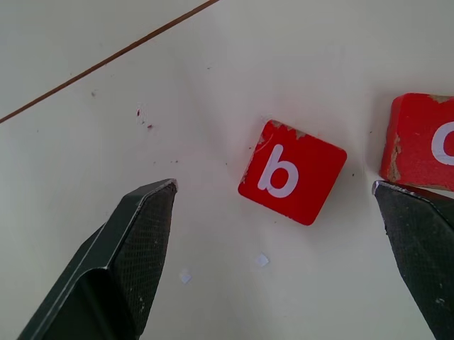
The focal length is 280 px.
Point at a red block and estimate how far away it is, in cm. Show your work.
Pixel: (294, 168)
Opposite edges: (252, 155), (330, 190)
Apparent span = √((330 - 252)² + (190 - 155)²) = 85 px
Real span ≈ 3.3 cm
Depth = focal length × real span / apparent span = 280 × 3.3 / 85 = 10.9 cm
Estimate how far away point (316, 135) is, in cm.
11.6
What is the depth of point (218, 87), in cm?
12.8
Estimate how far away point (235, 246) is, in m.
0.126
